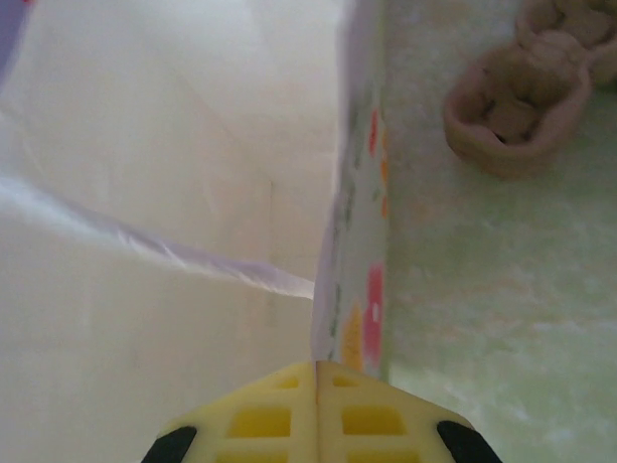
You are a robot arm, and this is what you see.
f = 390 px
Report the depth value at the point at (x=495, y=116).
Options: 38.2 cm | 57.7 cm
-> 38.2 cm
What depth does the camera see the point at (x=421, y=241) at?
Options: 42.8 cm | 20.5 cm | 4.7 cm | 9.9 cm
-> 42.8 cm
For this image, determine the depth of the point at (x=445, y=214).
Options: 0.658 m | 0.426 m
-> 0.426 m
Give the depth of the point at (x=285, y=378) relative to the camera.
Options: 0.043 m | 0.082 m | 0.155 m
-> 0.082 m
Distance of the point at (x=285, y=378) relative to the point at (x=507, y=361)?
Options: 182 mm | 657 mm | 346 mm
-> 346 mm
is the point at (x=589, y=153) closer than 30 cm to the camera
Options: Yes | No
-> No
